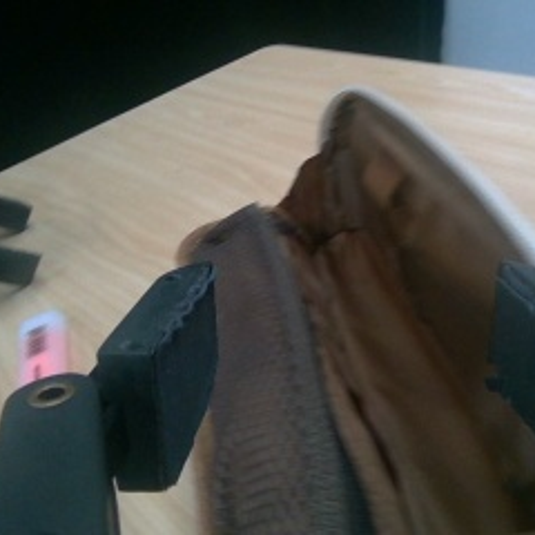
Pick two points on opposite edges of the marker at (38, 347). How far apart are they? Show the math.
True size ≈ 2.4 cm
Edges: (21, 347), (67, 347)
Size in pixels = 67 - 21 = 46 px
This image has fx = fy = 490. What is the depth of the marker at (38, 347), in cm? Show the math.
Distance = focal length * true size / size in pixels = 490 * 2.4 / 46 = 25.6 cm
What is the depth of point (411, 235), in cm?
19.5
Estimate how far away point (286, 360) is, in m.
0.170
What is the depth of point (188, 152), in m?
0.450
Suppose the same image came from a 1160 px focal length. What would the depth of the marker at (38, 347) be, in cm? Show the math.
Distance = focal length * true size / size in pixels = 1160 * 2.4 / 46 = 60.5 cm
